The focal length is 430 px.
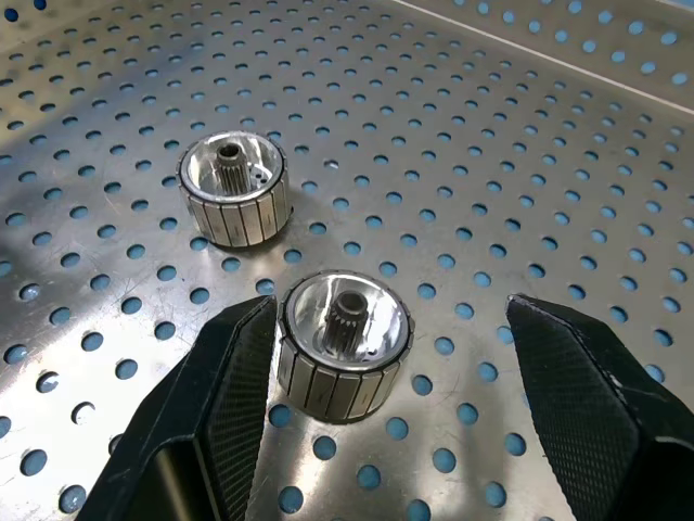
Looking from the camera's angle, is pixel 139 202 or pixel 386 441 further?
pixel 139 202

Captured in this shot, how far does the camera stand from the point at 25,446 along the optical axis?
115 millimetres

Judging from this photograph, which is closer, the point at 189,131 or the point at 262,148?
the point at 262,148

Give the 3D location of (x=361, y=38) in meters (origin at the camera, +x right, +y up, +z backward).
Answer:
(0.010, 0.128, -0.238)

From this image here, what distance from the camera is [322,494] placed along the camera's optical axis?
0.115 metres

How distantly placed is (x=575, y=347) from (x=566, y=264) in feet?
0.324

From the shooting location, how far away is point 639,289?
6.25 inches

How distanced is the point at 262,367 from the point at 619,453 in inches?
2.74

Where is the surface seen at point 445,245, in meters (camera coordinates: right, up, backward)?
(0.039, 0.007, -0.162)

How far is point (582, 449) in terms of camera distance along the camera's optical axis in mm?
71

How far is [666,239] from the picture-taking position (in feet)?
0.569

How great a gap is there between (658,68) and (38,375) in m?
0.301

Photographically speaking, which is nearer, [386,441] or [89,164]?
[386,441]

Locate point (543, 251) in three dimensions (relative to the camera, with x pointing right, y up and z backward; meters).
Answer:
(0.078, 0.005, -0.165)

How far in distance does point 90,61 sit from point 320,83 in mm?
115

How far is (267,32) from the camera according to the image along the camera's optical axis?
232 mm

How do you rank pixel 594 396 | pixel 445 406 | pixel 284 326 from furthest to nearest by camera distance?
pixel 445 406, pixel 284 326, pixel 594 396

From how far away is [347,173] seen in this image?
0.587ft

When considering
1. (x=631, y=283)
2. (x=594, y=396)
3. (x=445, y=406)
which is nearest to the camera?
(x=594, y=396)

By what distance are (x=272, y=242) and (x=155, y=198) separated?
5.1 cm

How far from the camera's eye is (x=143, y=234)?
0.155 meters

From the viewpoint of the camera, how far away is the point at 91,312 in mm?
138
